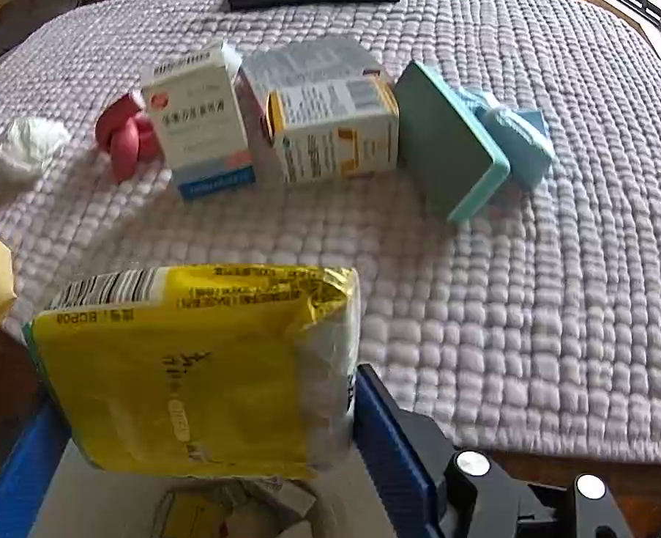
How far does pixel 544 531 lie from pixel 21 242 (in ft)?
0.944

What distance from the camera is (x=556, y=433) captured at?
162 millimetres

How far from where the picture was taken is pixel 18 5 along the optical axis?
4.529 feet

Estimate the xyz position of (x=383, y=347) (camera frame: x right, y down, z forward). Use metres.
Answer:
(0.023, 0.032, 0.187)

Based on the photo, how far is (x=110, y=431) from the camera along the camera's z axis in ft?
0.307

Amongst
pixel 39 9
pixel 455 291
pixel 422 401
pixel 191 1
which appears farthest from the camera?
pixel 39 9

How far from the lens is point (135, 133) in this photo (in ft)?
0.796

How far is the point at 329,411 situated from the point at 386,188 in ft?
0.522

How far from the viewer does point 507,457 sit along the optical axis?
16.1 cm

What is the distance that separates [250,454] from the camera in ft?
0.326

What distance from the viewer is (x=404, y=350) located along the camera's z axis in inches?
7.30

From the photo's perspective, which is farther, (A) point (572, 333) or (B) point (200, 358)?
(A) point (572, 333)

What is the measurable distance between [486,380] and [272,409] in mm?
114

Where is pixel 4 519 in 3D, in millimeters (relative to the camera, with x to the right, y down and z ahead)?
(-53, 45, 55)

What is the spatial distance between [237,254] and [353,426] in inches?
5.11

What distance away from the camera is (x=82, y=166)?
10.36 inches

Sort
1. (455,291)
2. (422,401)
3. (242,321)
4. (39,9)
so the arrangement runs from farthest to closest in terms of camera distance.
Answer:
1. (39,9)
2. (455,291)
3. (422,401)
4. (242,321)

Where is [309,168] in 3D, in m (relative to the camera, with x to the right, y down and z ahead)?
(-0.010, -0.052, 0.233)

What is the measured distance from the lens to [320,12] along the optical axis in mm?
355

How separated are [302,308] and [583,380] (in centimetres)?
15.2

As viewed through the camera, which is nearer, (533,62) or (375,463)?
(375,463)

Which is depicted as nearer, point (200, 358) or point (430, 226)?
point (200, 358)

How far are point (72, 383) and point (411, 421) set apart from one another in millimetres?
75
